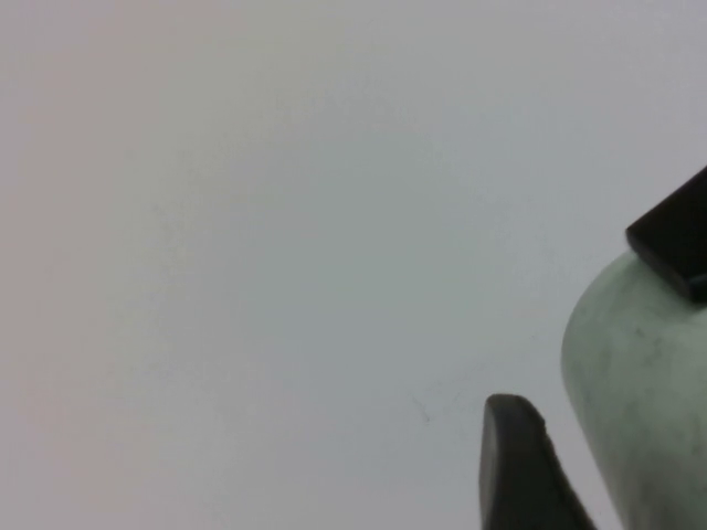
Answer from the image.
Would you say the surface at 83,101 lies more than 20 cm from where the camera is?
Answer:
Yes.
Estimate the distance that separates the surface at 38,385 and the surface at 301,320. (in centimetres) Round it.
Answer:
19
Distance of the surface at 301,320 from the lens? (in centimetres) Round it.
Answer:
49
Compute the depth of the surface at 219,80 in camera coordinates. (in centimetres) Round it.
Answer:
46
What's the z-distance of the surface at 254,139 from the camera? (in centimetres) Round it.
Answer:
47
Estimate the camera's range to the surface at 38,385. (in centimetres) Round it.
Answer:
49
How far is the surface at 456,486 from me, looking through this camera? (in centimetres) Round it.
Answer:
52
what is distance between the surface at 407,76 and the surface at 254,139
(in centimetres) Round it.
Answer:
11
